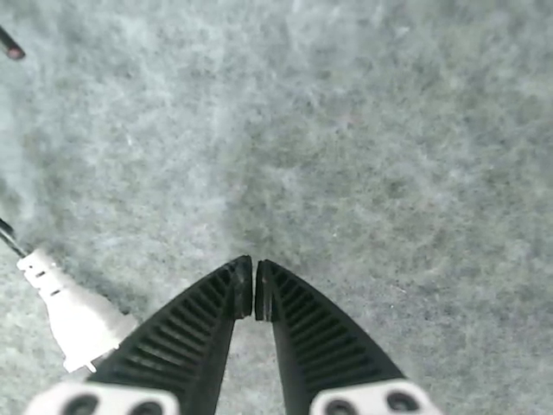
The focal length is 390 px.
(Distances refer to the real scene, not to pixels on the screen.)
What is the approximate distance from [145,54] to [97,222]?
0.172ft

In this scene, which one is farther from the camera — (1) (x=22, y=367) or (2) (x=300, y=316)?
(1) (x=22, y=367)

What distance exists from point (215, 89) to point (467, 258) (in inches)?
3.60

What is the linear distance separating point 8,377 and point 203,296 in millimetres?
96

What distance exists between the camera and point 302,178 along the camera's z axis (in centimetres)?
11.5

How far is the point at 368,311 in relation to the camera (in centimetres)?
12.9

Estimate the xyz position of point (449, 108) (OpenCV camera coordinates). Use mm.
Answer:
(45, -27, 108)

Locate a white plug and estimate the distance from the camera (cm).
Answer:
(73, 316), 12.0 cm

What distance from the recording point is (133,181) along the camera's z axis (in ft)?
0.382

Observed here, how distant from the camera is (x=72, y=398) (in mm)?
71

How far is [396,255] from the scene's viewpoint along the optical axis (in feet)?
0.402

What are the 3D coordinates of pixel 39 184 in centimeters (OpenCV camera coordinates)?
(-7.4, -0.7, 11.7)

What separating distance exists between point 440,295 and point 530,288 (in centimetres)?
2.9

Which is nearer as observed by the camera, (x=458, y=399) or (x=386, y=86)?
(x=386, y=86)

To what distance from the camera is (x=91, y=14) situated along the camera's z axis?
0.334 ft

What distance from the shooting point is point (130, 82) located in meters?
0.107

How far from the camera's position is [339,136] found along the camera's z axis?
4.35 inches
